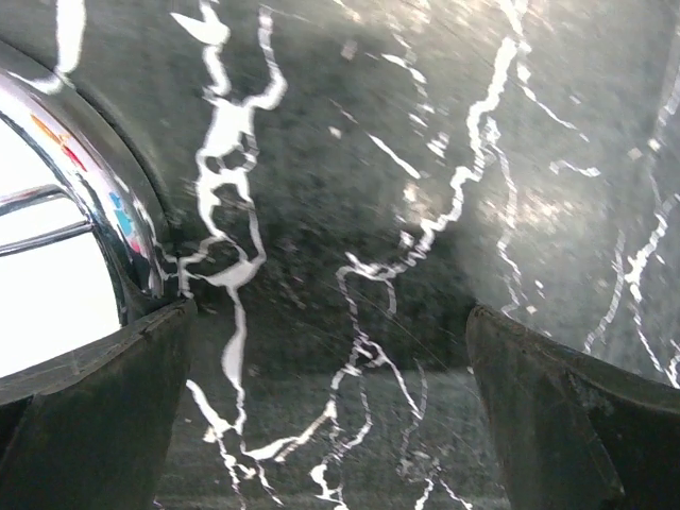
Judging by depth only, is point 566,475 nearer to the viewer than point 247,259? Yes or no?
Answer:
yes
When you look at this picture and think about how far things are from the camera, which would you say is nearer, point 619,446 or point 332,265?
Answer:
point 619,446
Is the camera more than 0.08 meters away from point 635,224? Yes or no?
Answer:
yes
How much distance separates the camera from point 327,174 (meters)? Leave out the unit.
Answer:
0.136
